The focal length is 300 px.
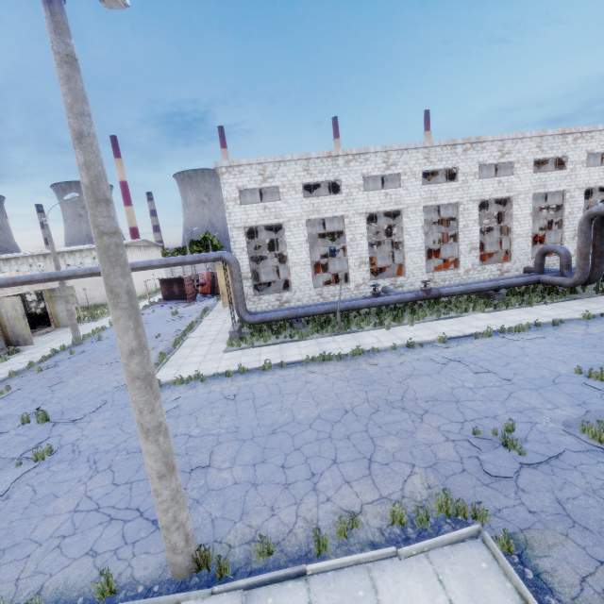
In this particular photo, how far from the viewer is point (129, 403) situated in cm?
1176

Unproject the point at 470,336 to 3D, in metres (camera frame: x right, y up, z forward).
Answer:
(8.04, -1.64, 14.41)

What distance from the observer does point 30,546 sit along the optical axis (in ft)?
19.9

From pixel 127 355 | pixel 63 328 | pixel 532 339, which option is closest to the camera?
pixel 127 355

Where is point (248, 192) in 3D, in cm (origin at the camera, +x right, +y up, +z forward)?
(-575, 1185, 3256)

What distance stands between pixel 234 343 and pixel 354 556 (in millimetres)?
13744

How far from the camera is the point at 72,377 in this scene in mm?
15328

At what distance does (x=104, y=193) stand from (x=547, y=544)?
865 centimetres

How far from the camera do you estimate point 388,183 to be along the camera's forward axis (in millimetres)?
35875

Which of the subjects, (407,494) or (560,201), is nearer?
(407,494)

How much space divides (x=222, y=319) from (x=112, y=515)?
1846cm

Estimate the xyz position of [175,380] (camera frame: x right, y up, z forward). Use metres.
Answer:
(-5.42, -3.37, 12.90)

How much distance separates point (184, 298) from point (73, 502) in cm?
3209

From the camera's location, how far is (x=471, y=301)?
66.8 feet

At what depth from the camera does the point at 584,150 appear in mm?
23469

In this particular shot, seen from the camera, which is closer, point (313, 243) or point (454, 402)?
point (454, 402)

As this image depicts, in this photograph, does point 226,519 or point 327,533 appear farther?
point 226,519

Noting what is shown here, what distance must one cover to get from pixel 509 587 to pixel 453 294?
1728 centimetres

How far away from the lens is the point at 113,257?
415 cm

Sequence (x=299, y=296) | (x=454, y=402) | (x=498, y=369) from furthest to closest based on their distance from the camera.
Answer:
(x=299, y=296)
(x=498, y=369)
(x=454, y=402)

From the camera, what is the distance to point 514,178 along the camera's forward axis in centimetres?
2325

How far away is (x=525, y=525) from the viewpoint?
530 cm

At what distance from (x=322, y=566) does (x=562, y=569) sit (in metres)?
3.64
